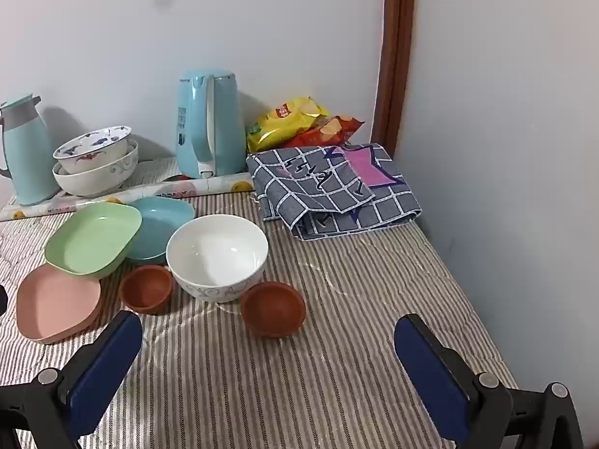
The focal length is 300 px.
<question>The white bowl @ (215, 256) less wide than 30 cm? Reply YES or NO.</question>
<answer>YES</answer>
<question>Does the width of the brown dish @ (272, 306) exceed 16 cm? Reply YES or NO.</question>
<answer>NO</answer>
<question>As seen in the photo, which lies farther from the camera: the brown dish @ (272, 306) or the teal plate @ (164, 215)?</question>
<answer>the teal plate</answer>
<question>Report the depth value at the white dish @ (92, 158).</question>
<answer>46.7 cm</answer>
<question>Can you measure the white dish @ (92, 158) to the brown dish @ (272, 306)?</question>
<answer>41.6 cm</answer>
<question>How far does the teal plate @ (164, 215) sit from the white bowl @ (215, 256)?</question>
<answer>14.8 cm</answer>
